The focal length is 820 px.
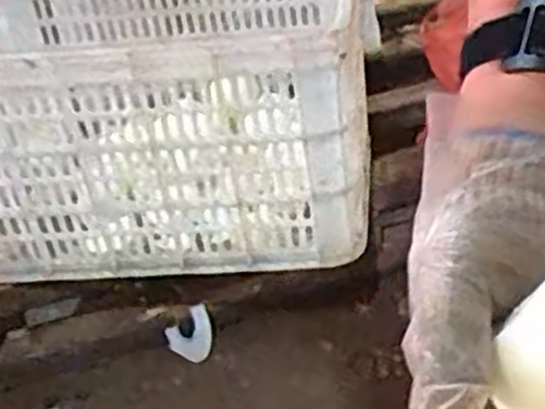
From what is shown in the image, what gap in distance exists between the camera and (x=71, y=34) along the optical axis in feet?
3.790

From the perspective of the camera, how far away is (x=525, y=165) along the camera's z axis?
0.316 meters

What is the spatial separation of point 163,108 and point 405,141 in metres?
0.532

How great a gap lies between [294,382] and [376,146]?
0.411 meters

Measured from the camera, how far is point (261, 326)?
111.0 centimetres

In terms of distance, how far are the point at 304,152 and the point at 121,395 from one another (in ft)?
1.322

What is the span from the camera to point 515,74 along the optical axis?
0.333 meters

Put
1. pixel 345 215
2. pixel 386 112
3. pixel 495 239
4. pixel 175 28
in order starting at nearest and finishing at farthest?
1. pixel 495 239
2. pixel 345 215
3. pixel 175 28
4. pixel 386 112

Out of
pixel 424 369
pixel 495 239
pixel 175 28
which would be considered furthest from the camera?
pixel 175 28

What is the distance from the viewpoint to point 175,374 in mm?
1058

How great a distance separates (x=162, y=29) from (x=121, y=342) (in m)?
0.428

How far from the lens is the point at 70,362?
3.572 feet

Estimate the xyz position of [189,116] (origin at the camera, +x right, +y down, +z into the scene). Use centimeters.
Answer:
(-8.5, -9.2, 87.5)

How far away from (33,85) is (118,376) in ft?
1.292

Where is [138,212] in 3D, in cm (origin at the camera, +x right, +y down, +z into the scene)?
(-15.0, 1.0, 95.5)

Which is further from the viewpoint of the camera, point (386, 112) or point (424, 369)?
point (386, 112)

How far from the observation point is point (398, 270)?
1159mm

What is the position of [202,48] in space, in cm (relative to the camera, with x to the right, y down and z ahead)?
(-6.6, -15.2, 81.4)

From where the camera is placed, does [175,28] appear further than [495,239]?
Yes

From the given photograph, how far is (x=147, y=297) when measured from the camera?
44.60 inches

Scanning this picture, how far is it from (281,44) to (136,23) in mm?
388

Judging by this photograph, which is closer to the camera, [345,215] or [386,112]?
[345,215]

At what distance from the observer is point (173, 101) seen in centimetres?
86.3
